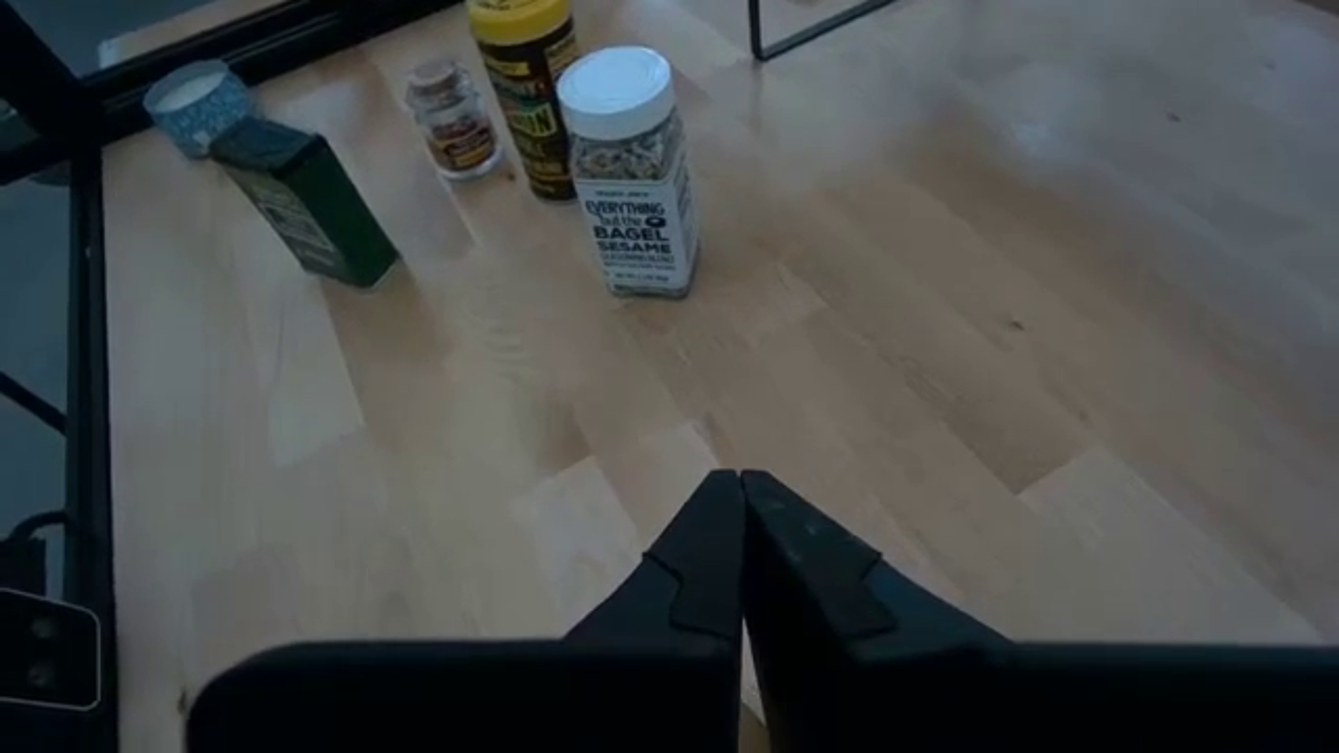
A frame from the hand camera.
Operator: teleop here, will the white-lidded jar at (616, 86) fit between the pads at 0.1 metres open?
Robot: yes
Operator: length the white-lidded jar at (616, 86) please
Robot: roughly 0.110 metres
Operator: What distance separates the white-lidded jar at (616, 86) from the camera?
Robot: roughly 0.259 metres
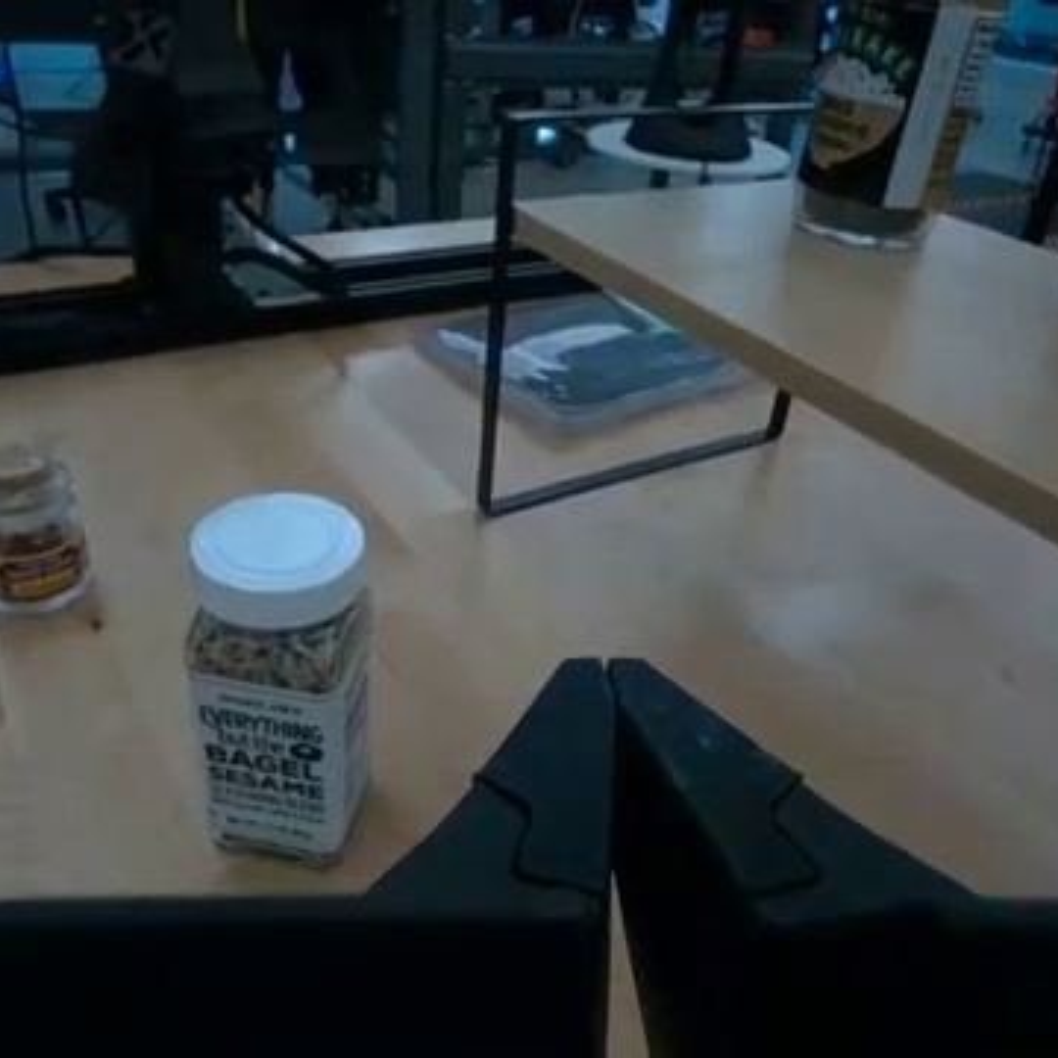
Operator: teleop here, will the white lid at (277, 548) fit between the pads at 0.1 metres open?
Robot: yes
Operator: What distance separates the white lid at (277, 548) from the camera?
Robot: roughly 0.245 metres
